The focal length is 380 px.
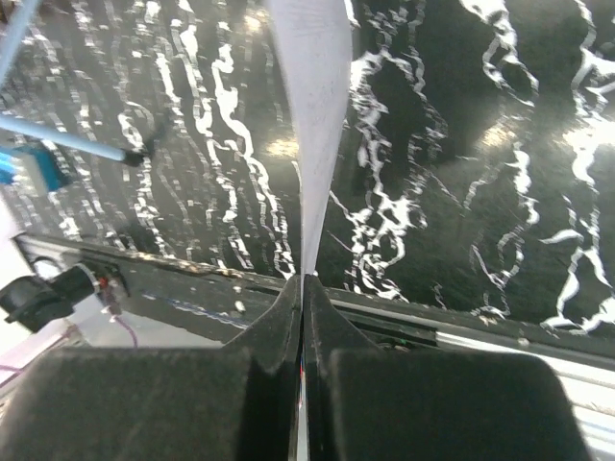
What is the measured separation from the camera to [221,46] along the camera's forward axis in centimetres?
32.5

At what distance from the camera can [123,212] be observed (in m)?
0.549

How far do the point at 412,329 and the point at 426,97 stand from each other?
21.7 centimetres

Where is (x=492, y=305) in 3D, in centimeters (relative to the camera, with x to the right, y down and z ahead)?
(15.2, 5.9, 30.8)

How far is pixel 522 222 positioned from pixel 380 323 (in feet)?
0.572

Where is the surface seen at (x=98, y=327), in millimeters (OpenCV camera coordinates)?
(-484, 214, 864)

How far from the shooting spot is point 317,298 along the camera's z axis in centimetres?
11.4

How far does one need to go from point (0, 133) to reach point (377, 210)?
68.6 cm

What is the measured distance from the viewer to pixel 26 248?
862 mm

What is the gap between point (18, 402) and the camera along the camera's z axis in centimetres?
3.1

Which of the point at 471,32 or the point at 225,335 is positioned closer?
the point at 471,32

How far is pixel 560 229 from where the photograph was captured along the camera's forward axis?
0.253 meters

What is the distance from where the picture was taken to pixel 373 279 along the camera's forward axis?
0.361m

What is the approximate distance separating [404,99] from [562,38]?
9.5 centimetres

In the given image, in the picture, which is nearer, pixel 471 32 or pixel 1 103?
pixel 471 32

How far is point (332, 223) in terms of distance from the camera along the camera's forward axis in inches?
13.99

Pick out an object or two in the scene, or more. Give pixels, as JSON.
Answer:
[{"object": "sheet-music page", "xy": [312, 107]}]

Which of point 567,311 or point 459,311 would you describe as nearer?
point 567,311
